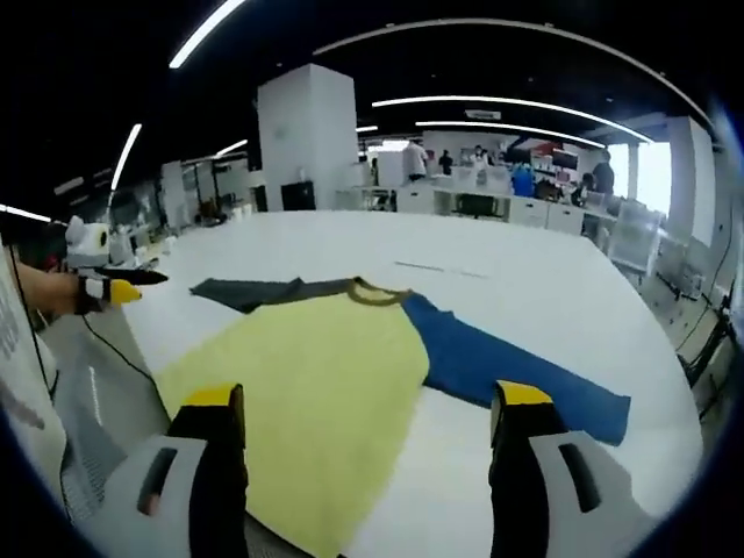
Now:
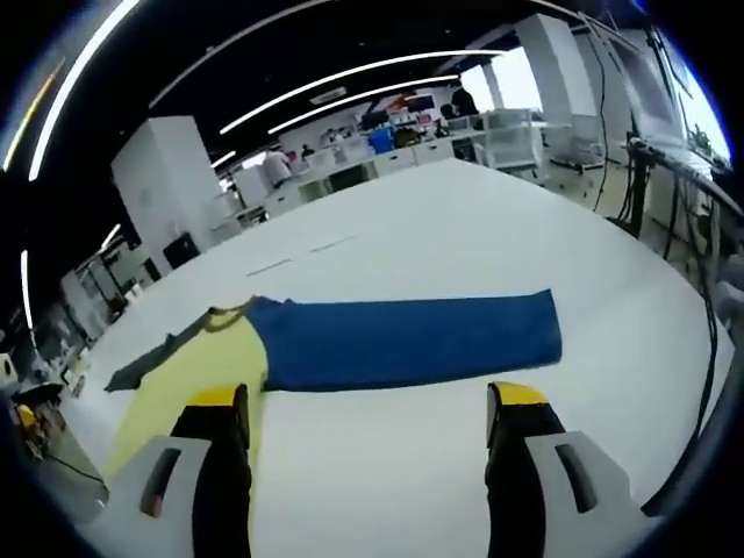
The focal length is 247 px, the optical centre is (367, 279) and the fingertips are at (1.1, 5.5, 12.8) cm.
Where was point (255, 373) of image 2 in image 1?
[413, 366]
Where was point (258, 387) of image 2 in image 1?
[419, 380]
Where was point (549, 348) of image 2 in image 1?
[614, 435]
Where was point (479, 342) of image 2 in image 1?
[575, 410]
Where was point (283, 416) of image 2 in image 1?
[436, 413]
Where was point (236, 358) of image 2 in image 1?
[386, 342]
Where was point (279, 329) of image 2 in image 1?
[438, 334]
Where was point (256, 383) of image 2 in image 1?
[415, 375]
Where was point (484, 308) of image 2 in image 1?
[590, 390]
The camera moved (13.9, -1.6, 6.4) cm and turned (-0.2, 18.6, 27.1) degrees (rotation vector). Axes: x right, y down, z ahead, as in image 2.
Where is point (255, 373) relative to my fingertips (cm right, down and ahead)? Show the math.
In image 1: (413, 366)
Lens distortion: too large to triangulate
Depth by eye ≈ 24.8 cm
Right of the camera ≈ -12.9 cm
Down from the camera ≈ 10.9 cm
Offset = (right, down, depth) − fingertips = (-12.9, 10.9, 24.8) − (1.1, 5.5, 12.8) = (-14.0, 5.4, 12.0) cm
Would the fingertips close on that exact spot? no
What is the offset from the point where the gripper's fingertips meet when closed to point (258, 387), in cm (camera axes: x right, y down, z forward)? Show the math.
In image 1: (419, 380)
Lens distortion: too large to triangulate
Depth by eye ≈ 23.1 cm
Right of the camera ≈ -11.8 cm
Down from the camera ≈ 11.8 cm
Offset = (right, down, depth) − fingertips = (-11.8, 11.8, 23.1) − (1.1, 5.5, 12.8) = (-12.9, 6.3, 10.3) cm
Would the fingertips close on that exact spot? no
